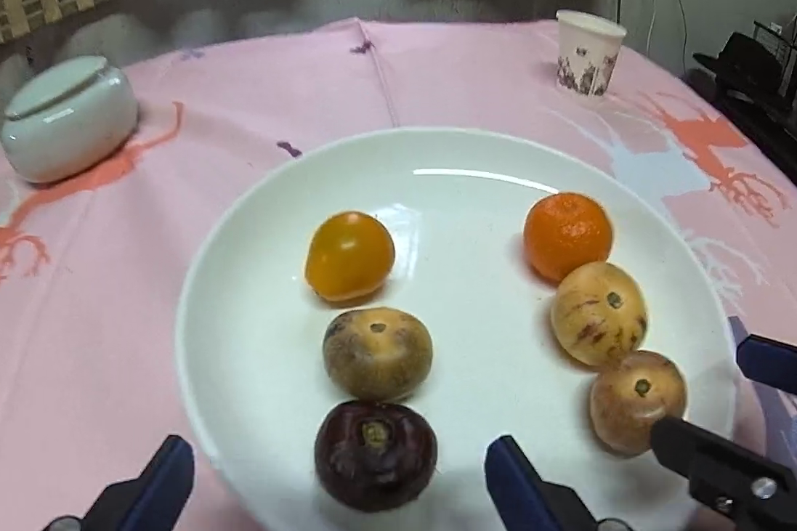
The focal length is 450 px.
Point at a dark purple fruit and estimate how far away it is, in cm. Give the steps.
Pixel: (374, 455)
Opposite edges: (313, 453), (435, 463)
Size in pixels = √((435 - 313)² + (463 - 453)²) = 122 px
True size ≈ 4.1 cm
Distance from the camera = focal length × true size / size in pixels = 450 × 4.1 / 122 = 15.1 cm
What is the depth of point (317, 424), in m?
0.172
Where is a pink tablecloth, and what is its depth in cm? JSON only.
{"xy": [47, 367], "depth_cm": 20.3}
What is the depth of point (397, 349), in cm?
15.7
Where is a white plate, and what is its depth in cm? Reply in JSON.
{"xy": [251, 266], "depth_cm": 21.3}
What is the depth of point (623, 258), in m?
0.211
